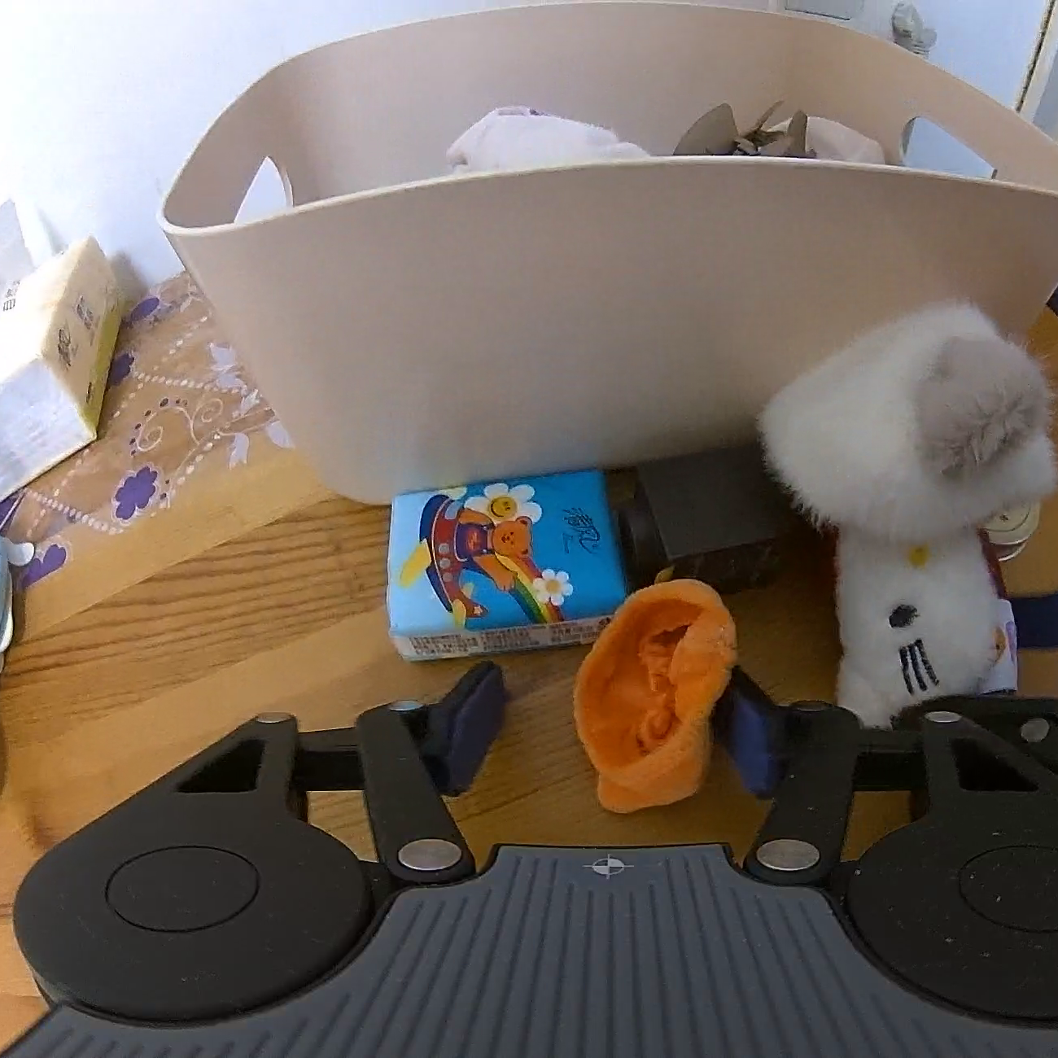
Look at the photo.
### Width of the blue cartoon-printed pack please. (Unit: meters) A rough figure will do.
approx. 0.06 m

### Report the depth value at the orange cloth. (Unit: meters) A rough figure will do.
approx. 0.13 m

